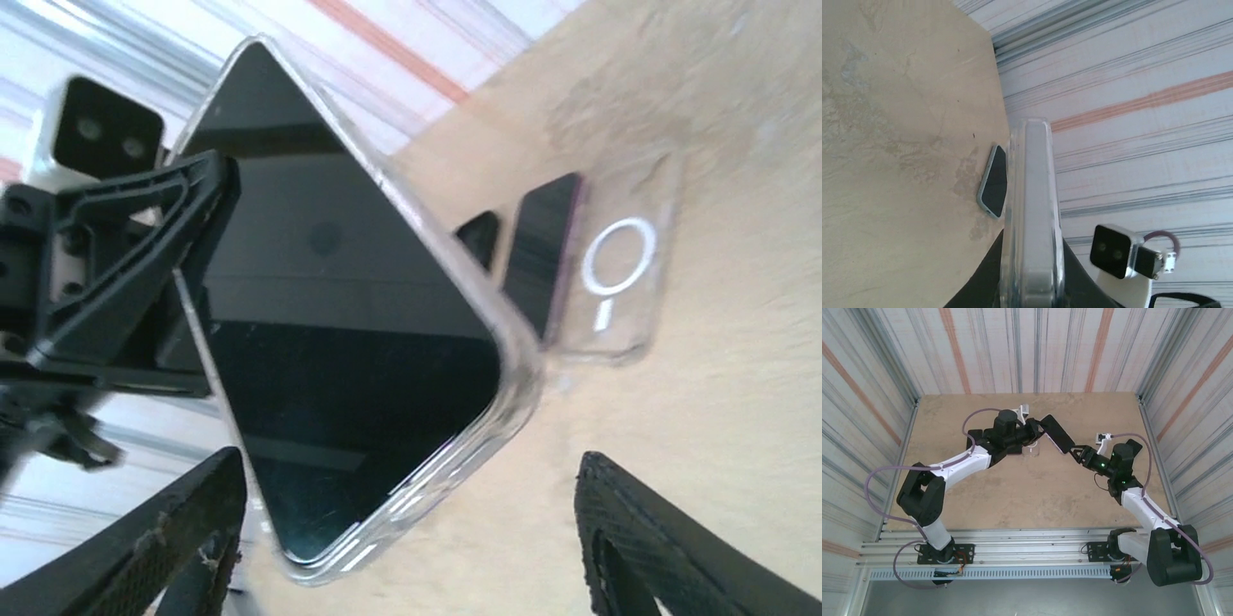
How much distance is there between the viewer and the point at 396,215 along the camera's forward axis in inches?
4.21

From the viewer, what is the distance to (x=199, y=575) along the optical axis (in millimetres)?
83

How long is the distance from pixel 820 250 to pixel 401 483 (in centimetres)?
24.2

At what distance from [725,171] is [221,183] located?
28.0cm

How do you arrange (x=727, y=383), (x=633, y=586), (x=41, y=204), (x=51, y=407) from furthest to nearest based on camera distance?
(x=727, y=383)
(x=51, y=407)
(x=41, y=204)
(x=633, y=586)

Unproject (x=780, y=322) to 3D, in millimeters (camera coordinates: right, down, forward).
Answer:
(173, 8, 233)

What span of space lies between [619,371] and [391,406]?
24.2 centimetres

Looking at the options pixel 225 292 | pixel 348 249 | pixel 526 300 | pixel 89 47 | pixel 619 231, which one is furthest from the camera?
pixel 89 47

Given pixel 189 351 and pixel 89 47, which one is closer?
pixel 189 351

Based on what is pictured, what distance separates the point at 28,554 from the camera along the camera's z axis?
0.67m

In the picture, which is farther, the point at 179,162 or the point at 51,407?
the point at 51,407

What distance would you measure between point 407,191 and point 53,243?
13.7cm

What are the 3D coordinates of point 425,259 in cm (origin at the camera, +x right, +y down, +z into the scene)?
(0.3, -0.9, 10.0)

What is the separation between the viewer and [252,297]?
0.448 ft

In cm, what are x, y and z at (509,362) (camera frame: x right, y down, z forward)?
(1.7, 1.0, 8.5)

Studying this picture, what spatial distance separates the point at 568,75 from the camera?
482 mm

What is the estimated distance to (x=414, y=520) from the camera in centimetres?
9.6

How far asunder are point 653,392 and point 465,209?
1.084 ft

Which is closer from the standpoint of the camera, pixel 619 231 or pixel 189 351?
pixel 189 351

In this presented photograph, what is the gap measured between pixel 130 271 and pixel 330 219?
7.6 centimetres

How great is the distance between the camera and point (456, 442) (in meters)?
0.09

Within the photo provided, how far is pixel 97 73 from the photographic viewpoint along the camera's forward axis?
2.483ft

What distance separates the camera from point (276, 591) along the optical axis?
603mm
